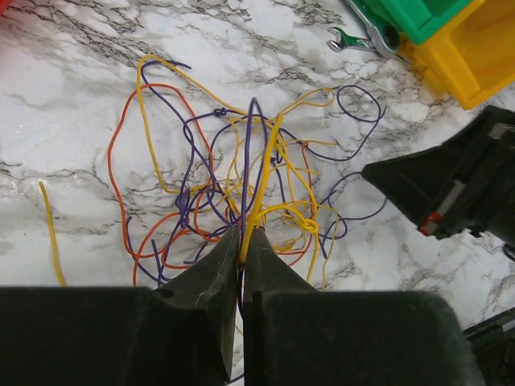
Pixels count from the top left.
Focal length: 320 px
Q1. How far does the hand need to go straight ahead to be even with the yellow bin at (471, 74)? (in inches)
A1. 10.7 in in the pointing direction.

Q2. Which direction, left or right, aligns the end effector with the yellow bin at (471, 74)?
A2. Hmm, right.

